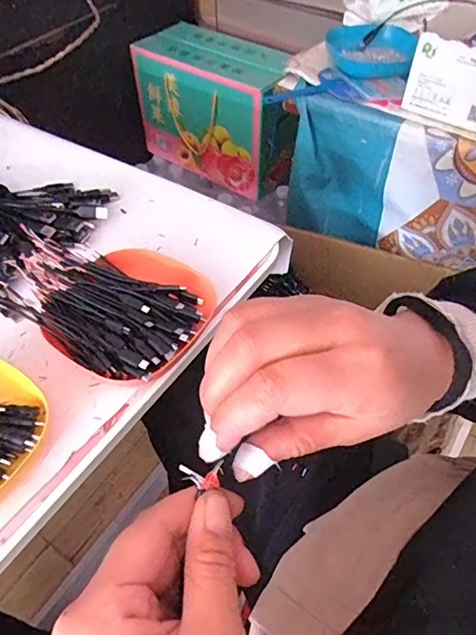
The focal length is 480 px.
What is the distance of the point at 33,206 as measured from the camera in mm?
531

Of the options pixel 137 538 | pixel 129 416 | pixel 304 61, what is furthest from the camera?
pixel 304 61

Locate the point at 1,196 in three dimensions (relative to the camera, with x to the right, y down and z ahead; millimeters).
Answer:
(-274, -140, 560)

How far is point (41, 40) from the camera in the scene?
2.665 feet

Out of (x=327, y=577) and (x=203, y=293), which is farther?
(x=203, y=293)

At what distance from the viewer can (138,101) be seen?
3.392ft

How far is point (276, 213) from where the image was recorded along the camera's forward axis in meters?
1.051

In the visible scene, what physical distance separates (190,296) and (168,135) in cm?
70.6

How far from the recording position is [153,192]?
22.97 inches

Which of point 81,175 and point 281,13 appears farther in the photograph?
point 281,13

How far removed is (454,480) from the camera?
328mm

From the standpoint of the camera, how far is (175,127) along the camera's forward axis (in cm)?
101.8

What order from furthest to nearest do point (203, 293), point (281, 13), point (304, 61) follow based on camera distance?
point (281, 13) > point (304, 61) > point (203, 293)

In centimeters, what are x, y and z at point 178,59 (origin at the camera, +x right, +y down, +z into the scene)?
(-11.0, -48.1, 90.2)

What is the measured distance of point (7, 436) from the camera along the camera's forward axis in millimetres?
361

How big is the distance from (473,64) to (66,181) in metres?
0.506

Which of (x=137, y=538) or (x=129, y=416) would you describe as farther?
(x=129, y=416)

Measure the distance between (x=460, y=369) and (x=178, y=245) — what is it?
1.134ft

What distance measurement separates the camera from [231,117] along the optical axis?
36.03 inches

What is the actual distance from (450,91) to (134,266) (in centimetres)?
46.1

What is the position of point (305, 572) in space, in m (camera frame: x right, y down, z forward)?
(0.043, 0.163, 0.309)

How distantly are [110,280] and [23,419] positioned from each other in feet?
0.469

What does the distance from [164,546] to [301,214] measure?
74.4 centimetres
